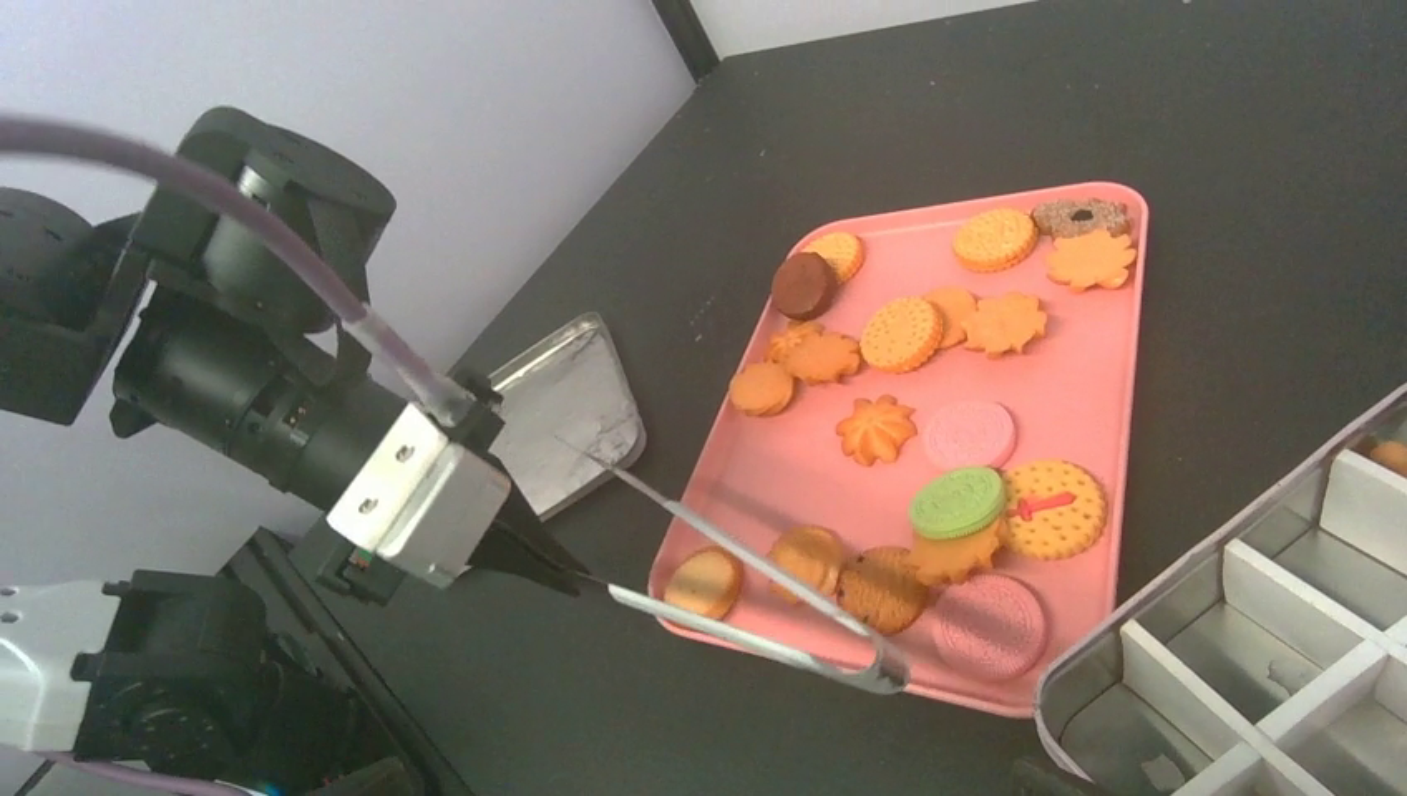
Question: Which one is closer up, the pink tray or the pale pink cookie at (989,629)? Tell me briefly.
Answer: The pale pink cookie is nearer.

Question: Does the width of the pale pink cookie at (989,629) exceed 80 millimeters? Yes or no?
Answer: no

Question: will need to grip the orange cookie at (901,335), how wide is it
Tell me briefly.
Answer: 46 millimeters wide.

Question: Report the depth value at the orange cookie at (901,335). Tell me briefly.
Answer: The depth is 401 millimeters.

